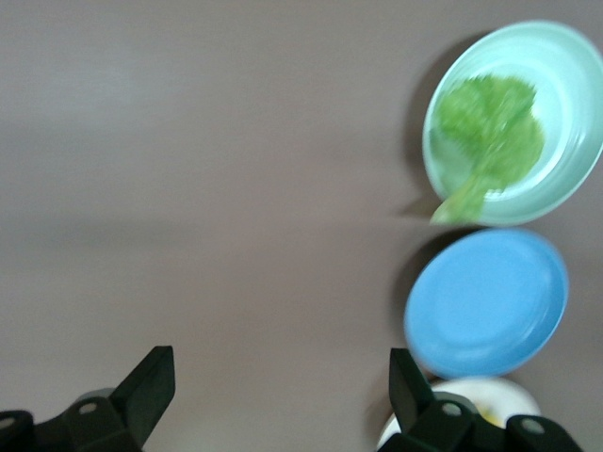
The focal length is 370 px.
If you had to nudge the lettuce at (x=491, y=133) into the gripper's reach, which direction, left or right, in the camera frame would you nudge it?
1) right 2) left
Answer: 2
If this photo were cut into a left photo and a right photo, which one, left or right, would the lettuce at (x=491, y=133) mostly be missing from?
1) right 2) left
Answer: 2
